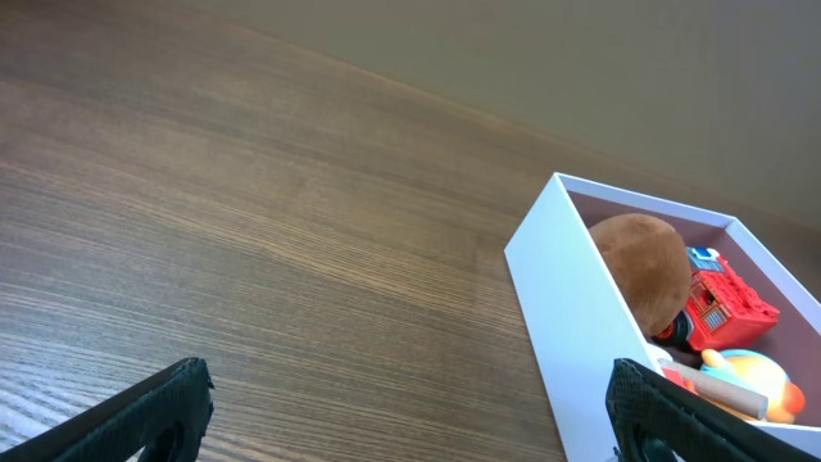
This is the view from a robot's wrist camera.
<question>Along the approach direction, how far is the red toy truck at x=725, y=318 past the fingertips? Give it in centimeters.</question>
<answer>about 17.4 cm</answer>
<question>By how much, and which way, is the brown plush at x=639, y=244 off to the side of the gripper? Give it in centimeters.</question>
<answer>right 16.9 cm</answer>
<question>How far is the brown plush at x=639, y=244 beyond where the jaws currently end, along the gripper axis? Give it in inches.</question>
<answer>about 7.9 in</answer>
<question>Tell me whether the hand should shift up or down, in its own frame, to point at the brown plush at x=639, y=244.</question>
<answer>down</answer>
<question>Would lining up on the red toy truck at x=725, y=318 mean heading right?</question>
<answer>yes</answer>
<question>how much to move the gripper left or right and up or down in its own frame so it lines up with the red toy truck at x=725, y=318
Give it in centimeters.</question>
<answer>right 23.1 cm and down 11.8 cm</answer>
